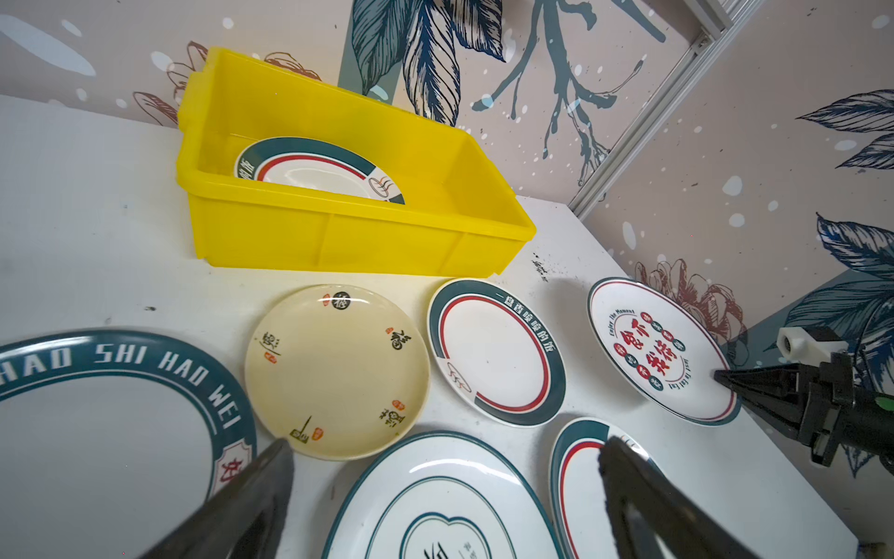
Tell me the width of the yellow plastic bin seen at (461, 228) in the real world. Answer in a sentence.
The physical width of the yellow plastic bin seen at (461, 228) comes out to 349 millimeters.
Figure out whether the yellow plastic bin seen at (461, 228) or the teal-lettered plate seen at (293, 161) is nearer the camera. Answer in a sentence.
In the depth comparison of the teal-lettered plate seen at (293, 161) and the yellow plastic bin seen at (461, 228), the closer one is the yellow plastic bin.
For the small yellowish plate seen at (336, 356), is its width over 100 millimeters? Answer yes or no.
yes
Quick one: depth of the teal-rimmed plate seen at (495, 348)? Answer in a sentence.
The teal-rimmed plate seen at (495, 348) lies at roughly 371 millimeters from the camera.
